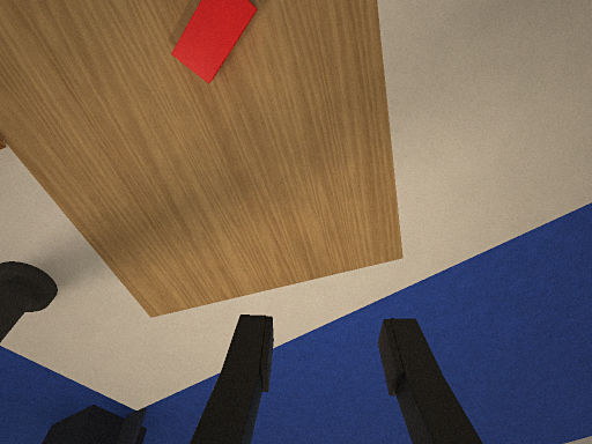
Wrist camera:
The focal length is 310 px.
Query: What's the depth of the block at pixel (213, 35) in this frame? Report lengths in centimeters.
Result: 29.0
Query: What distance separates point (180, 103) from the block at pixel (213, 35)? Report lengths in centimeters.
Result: 8.7
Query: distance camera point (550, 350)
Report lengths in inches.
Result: 84.8
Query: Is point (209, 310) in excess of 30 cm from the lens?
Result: Yes.
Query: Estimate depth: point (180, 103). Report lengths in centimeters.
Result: 34.6
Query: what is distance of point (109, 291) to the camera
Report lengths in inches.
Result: 19.6
